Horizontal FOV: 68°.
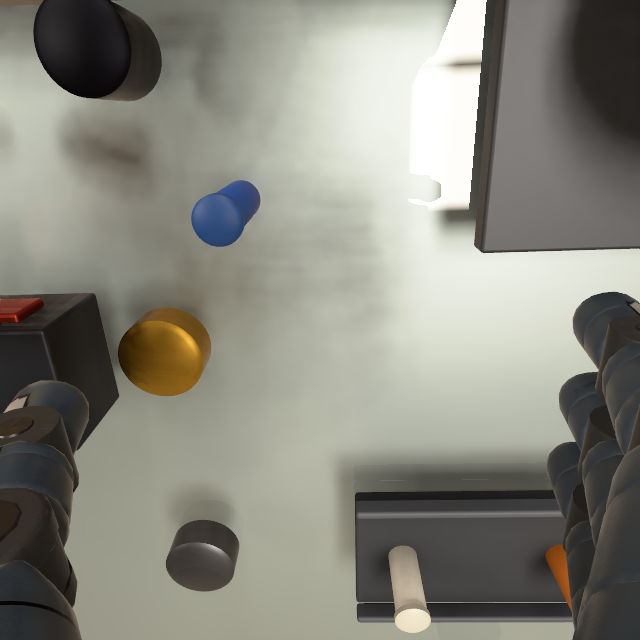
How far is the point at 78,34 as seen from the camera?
17.2 centimetres

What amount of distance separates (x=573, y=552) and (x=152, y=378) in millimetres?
202

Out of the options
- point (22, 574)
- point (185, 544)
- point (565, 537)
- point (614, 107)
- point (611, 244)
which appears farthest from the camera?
point (185, 544)

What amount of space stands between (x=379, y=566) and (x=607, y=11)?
31.7 cm

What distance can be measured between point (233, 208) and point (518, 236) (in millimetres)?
131

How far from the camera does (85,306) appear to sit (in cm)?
23.9

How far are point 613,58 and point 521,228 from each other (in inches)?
2.88

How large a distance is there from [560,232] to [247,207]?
14.3cm

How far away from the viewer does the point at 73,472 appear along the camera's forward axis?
0.12 m

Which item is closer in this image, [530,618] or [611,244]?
[611,244]

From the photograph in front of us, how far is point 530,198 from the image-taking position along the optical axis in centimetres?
21.2

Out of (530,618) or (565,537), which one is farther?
(530,618)

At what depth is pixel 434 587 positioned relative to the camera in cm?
31.6

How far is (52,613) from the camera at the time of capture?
70 mm

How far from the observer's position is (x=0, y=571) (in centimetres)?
7.3

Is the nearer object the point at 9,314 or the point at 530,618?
the point at 9,314

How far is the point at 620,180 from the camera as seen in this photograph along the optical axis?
0.684 feet

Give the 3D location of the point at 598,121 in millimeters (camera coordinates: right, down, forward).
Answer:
(117, -84, 199)

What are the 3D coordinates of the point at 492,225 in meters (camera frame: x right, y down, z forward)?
(0.079, -0.043, 0.217)

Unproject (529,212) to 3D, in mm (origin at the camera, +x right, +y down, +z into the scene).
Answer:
(95, -49, 215)

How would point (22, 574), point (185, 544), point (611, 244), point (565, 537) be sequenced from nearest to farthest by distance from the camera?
point (22, 574), point (565, 537), point (611, 244), point (185, 544)

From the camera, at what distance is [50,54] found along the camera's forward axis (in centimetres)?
17.5

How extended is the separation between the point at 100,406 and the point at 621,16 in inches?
11.56
